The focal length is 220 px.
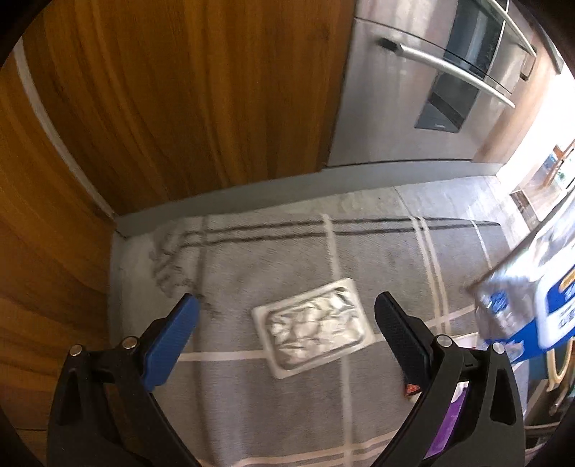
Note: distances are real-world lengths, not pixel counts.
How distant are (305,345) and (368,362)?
0.063m

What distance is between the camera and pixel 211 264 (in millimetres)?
209

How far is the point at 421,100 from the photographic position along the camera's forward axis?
1.038 ft

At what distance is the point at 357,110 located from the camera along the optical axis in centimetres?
32.9

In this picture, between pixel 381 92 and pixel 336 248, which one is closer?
pixel 336 248

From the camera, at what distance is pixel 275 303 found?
19.5 centimetres

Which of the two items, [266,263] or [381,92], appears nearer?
[266,263]

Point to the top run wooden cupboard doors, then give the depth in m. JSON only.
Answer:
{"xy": [173, 100], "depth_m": 0.235}

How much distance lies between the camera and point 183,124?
0.900ft

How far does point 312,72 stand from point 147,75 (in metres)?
0.228

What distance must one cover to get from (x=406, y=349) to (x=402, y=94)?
420 millimetres

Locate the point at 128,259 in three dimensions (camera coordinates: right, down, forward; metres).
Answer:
(-0.374, 0.057, 0.434)

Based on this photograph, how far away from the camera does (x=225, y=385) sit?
0.510 ft

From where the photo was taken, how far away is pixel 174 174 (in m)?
0.352

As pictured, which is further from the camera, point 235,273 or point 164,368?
point 235,273

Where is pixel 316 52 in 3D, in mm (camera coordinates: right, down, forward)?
(43, -252, 224)

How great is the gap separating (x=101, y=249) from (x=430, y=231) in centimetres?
54.3

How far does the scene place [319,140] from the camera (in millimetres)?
379
